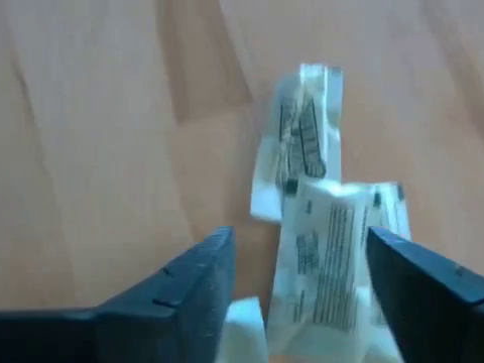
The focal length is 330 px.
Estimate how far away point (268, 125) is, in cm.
12.6
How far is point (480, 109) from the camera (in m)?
0.139
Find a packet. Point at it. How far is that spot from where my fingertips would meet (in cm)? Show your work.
Where the fingertips would meet: at (304, 238), depth ≈ 10.9 cm
Packet: at (298, 152), depth ≈ 12.3 cm
Ahead = object depth - fingertip depth = 12.3 - 10.9 = 1.4 cm
Right of the fingertips ≈ -0.1 cm
Down from the fingertips ≈ -3.0 cm
Total distance = √(ahead² + right² + down²) = √(1.4² + (-0.1)² + (-3.0)²) = 3.3 cm
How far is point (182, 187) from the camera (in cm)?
12.5
